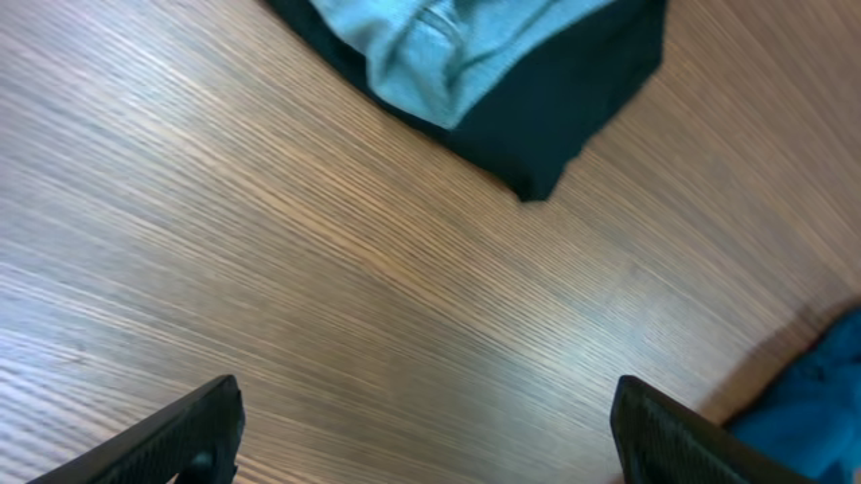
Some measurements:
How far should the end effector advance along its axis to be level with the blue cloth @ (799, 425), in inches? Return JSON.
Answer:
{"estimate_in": 6.9}
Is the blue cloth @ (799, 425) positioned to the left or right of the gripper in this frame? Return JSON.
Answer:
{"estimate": "right"}
